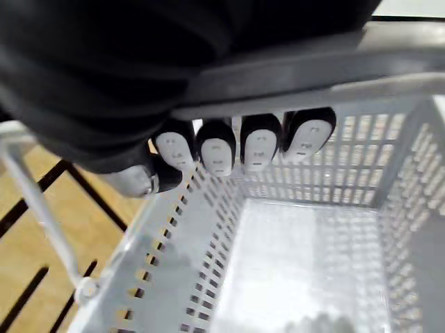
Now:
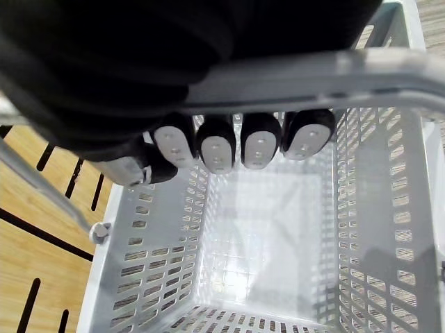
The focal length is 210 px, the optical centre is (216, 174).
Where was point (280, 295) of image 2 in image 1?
out of view
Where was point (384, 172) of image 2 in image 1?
out of view
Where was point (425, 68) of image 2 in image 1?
moved
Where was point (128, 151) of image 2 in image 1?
on the gripper
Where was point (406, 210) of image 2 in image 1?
out of view
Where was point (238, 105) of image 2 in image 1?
on the gripper
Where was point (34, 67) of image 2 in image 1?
on the gripper
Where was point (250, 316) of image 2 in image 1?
out of view
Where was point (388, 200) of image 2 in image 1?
out of view
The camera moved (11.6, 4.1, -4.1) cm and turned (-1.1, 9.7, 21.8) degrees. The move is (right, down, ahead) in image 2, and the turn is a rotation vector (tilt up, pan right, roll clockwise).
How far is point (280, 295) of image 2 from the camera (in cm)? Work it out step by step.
In image 1: out of view, so can't triangulate
Depth ≈ 30.8 cm
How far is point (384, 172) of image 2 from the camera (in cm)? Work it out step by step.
In image 1: out of view, so can't triangulate
Depth ≈ 18.6 cm
